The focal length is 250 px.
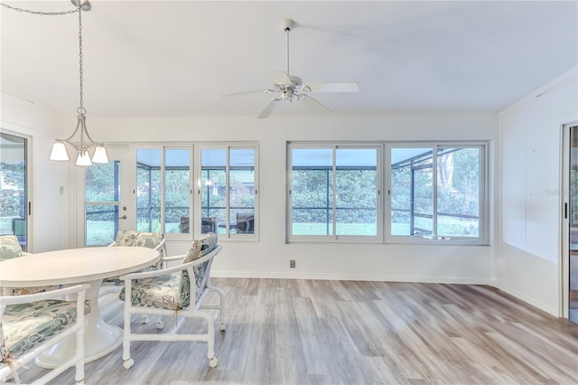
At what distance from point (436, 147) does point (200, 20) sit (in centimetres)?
344

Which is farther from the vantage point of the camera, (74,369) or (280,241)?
(280,241)

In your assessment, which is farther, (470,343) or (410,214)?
(410,214)

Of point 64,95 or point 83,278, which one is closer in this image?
point 83,278

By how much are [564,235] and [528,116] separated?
142 cm

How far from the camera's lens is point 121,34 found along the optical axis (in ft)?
7.45

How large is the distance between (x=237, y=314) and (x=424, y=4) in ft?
10.5

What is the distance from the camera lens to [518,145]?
10.4 feet

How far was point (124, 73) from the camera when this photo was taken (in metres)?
2.80

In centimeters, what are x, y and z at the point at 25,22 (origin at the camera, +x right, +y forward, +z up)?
(-224, 215, 145)

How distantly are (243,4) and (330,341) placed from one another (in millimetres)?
2825

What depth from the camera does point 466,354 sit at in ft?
6.49

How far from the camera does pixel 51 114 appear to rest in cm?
358

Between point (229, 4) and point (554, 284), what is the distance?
13.6 feet

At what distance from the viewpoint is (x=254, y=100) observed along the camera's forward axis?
10.9ft

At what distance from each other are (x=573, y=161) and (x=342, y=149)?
2.48 meters

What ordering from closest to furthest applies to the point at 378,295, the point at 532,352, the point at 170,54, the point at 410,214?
the point at 532,352 < the point at 170,54 < the point at 378,295 < the point at 410,214

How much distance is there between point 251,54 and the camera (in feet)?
8.14

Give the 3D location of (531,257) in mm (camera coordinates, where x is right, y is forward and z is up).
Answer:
(2856, 2977, -760)

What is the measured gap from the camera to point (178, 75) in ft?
9.31

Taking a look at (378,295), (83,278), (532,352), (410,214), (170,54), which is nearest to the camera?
(83,278)

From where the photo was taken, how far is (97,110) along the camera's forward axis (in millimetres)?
3570

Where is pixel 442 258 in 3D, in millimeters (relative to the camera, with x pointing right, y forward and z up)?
(2218, 3641, -956)
